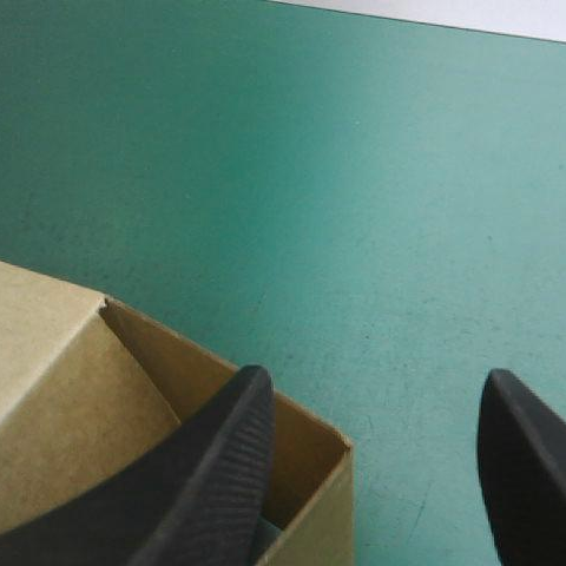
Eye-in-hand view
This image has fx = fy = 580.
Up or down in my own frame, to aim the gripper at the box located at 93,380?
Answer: down
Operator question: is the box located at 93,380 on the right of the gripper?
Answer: No
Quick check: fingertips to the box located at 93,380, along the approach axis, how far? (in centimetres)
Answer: 8.3
